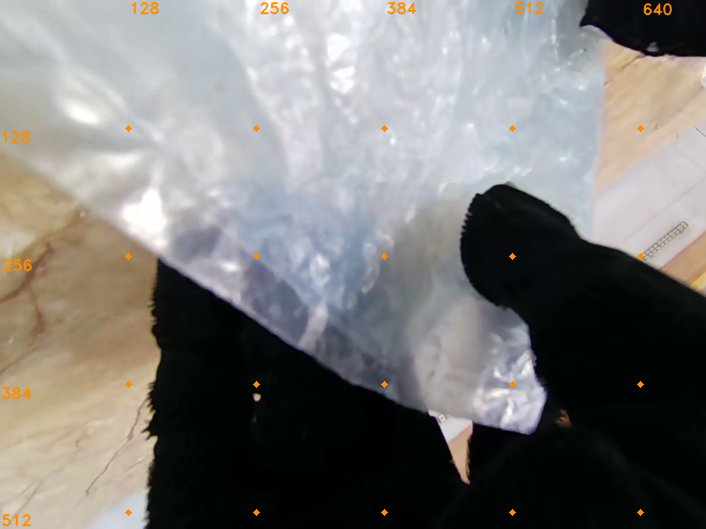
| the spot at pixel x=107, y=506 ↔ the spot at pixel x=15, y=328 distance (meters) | 0.273 |
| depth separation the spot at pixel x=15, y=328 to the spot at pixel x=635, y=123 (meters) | 0.194 |
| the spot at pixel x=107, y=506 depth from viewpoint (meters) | 0.352 |
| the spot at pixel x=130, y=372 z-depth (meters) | 0.222 |
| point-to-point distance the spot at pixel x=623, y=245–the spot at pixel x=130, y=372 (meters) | 0.489 |
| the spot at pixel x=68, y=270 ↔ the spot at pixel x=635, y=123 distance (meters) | 0.440 |
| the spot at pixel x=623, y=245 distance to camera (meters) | 0.438 |
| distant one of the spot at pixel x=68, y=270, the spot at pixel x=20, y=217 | spot at pixel x=68, y=270 |
